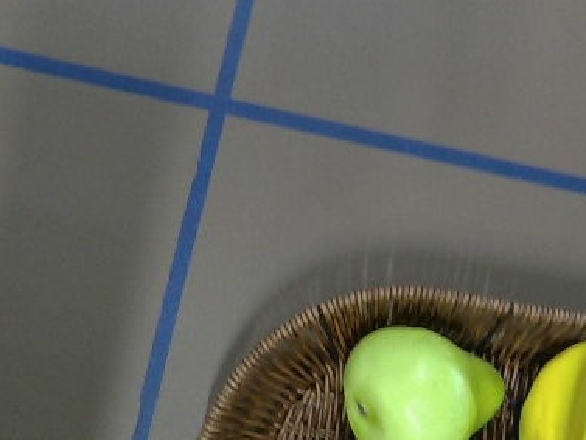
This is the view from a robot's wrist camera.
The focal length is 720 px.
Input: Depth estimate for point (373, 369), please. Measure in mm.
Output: 341 mm
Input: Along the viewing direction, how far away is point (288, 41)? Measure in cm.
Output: 40.2 cm
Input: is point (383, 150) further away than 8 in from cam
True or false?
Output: true
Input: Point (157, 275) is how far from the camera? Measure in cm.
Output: 40.0 cm
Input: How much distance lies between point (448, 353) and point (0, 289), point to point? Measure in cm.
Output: 24.4 cm
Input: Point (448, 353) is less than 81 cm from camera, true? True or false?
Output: true
